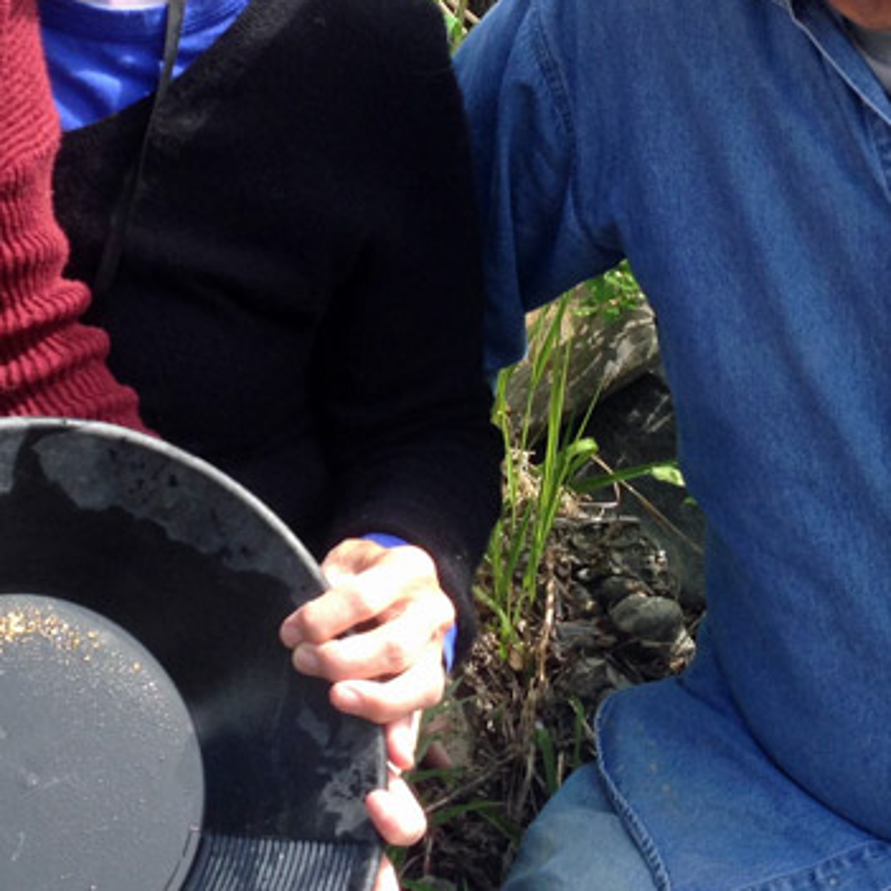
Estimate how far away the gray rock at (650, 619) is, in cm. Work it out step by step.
Edge pixels: (606, 617), (684, 617)
Actual span ~ 10.8 cm
Span in the image = 684 - 606 = 78 px
Focal length ~ 2030 px
Depth = focal length * actual span / span in the image = 2030 * 10.8 / 78 = 281.1 cm
